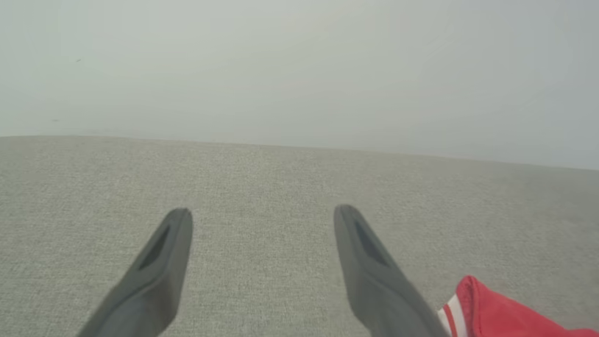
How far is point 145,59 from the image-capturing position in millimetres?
596

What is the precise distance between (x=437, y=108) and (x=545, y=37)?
0.208 metres

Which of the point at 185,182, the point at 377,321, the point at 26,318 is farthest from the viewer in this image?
the point at 185,182

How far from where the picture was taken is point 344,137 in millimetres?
697

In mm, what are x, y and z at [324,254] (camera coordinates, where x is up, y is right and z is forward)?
(-67, 19, 283)

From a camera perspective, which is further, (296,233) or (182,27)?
(182,27)

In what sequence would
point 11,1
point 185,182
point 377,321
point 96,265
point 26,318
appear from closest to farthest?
point 377,321, point 26,318, point 96,265, point 185,182, point 11,1

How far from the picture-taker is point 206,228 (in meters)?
0.293

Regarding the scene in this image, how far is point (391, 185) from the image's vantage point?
15.73 inches

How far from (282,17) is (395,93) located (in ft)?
0.780

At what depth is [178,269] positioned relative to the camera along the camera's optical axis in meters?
0.085

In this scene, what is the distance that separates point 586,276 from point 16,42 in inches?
31.55

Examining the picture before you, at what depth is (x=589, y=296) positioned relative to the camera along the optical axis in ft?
0.921

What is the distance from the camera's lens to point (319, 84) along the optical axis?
0.642m

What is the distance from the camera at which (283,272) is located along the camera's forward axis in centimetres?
26.0

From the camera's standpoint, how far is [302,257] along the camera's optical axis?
27.7 cm

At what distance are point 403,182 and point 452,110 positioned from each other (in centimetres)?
35.1

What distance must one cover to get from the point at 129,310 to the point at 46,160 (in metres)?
0.384

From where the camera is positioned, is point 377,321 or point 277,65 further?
point 277,65

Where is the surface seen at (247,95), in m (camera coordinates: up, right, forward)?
(0.128, -0.091, 0.640)

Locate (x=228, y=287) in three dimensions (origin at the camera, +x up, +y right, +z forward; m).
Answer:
(-0.082, -0.049, 0.242)

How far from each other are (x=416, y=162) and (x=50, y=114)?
0.623m

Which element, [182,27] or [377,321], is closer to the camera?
[377,321]
